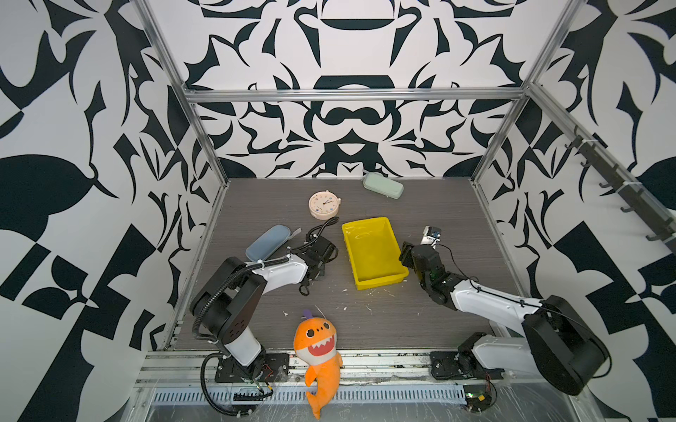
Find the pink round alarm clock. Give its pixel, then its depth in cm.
(324, 205), 110.7 cm
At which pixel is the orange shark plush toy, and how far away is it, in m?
(314, 339), 0.719 m
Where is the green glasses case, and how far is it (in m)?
(392, 189), 1.168 m
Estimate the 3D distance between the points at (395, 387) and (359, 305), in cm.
24.0
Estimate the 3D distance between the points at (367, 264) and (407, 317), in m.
0.213
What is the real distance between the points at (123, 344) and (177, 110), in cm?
76.4
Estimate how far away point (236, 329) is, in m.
0.483
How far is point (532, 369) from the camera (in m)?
0.495
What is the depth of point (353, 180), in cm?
125.1
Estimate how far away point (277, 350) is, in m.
0.794
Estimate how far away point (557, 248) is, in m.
0.821
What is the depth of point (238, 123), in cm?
106.2
